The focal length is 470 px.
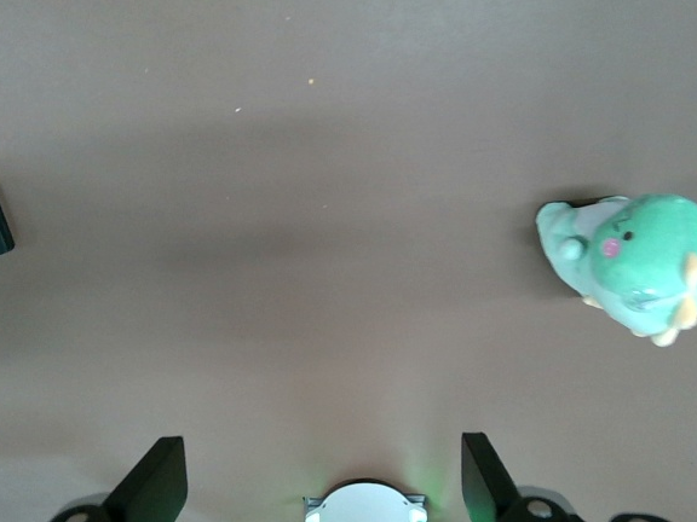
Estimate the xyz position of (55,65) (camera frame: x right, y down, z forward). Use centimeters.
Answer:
(-30.0, -20.0, 48.4)

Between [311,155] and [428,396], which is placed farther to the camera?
[428,396]

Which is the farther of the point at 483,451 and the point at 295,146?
the point at 295,146

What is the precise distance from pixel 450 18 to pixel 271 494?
2.273 feet

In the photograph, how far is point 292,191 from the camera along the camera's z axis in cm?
53.0

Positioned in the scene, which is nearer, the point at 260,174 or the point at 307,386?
the point at 260,174

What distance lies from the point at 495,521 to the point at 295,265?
0.47 meters

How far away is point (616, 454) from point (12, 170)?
87.6 cm

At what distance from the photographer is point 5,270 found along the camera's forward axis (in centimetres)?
57.7

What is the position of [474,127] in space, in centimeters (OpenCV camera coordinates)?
(13.4, -14.2, 49.8)

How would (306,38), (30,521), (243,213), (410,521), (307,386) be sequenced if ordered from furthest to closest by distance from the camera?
(30,521)
(410,521)
(307,386)
(243,213)
(306,38)

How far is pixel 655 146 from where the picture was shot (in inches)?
19.67

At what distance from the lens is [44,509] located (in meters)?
0.75

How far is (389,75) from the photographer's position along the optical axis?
1.576 ft

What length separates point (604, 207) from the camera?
17.74 inches

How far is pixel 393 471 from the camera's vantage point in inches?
27.35

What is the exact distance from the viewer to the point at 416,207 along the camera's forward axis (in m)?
0.53

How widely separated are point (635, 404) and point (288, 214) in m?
0.54

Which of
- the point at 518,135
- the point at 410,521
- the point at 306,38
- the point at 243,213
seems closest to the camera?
the point at 306,38

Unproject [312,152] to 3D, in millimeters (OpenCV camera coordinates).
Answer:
(-39, -118, 513)

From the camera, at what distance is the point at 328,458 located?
2.252 ft

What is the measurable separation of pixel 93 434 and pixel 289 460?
0.29 meters

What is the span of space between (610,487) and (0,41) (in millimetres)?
968
